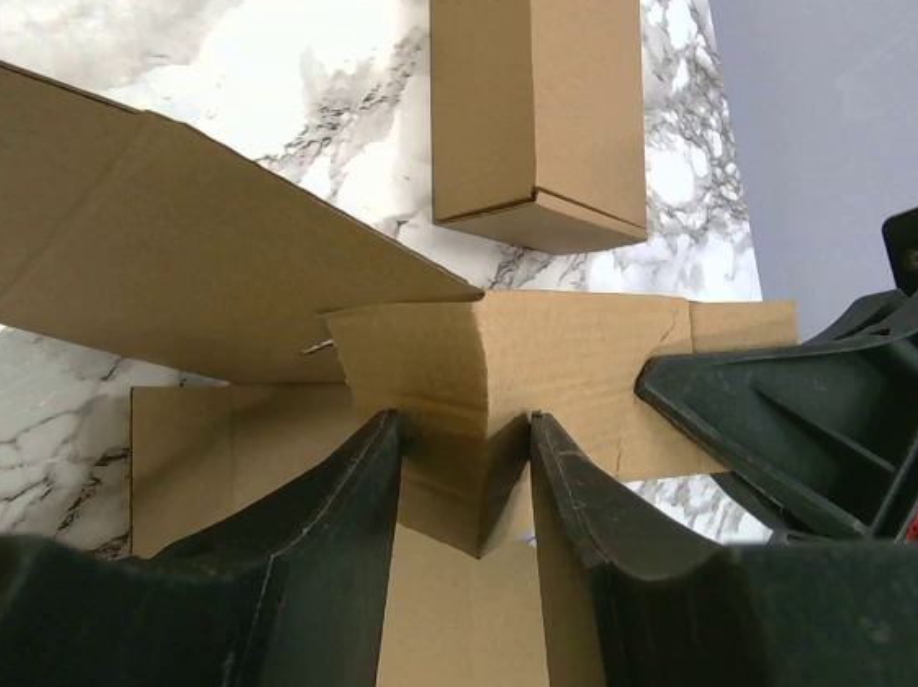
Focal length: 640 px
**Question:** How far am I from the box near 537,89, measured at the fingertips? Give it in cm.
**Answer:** Around 14.2 cm.

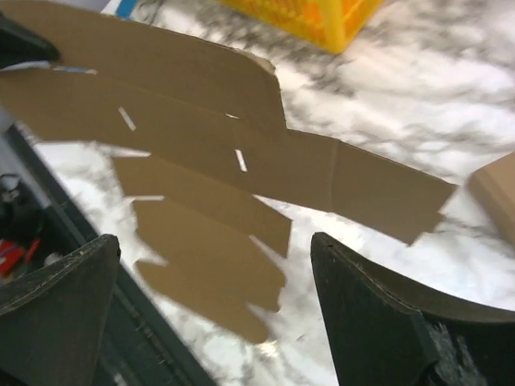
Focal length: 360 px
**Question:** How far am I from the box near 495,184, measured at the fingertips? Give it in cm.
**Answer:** Around 31.2 cm.

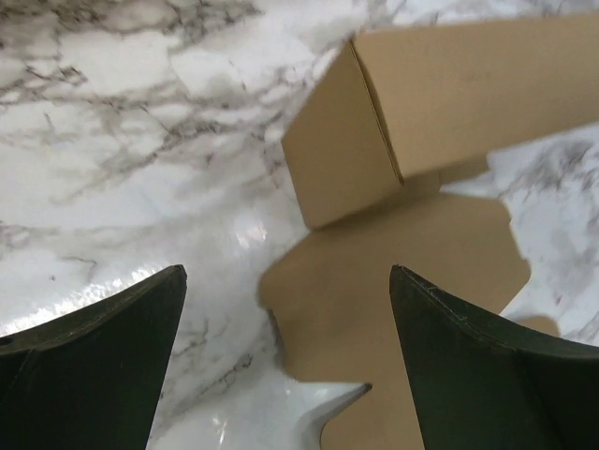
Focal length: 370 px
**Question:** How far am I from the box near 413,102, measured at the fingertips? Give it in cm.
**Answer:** Around 8.2 cm.

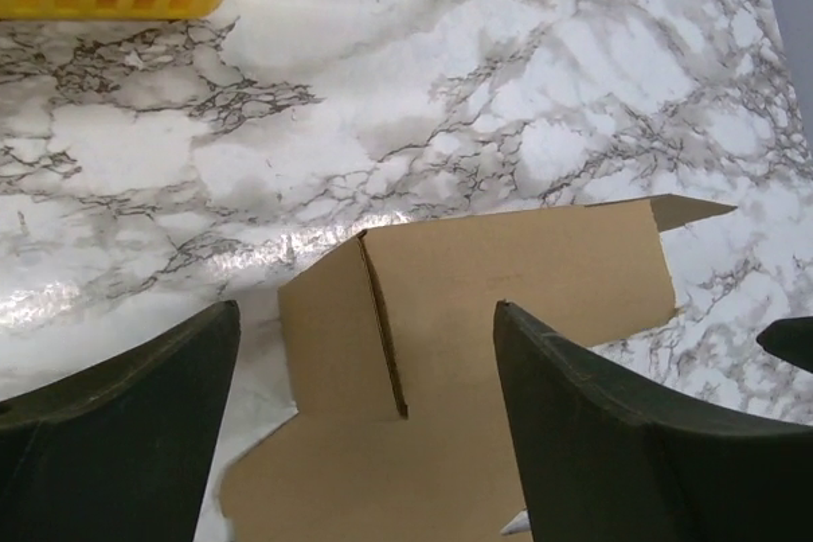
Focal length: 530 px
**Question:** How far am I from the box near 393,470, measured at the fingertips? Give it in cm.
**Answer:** Around 16.0 cm.

